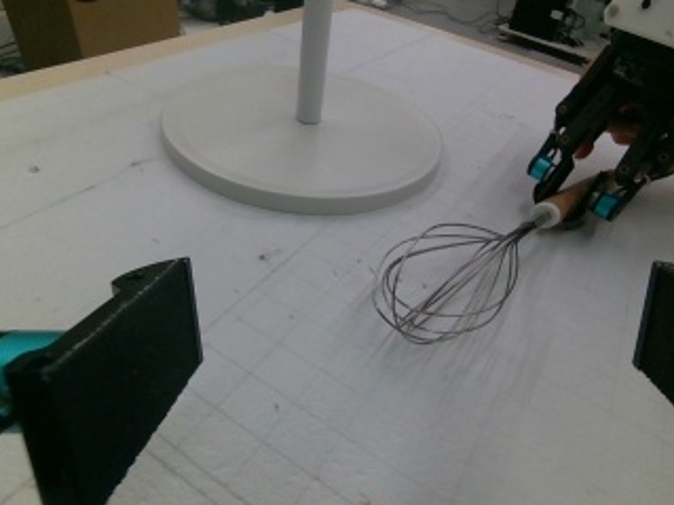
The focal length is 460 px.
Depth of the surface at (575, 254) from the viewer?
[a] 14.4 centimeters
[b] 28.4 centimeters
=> b
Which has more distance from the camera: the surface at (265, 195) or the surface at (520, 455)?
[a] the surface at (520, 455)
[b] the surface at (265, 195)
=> b
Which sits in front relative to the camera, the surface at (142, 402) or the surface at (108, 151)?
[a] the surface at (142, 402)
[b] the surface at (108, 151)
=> a
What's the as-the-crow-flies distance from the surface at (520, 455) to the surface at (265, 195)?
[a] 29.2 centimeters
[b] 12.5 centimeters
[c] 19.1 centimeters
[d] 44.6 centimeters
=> c
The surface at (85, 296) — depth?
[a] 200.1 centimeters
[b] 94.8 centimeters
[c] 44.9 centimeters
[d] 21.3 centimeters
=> d
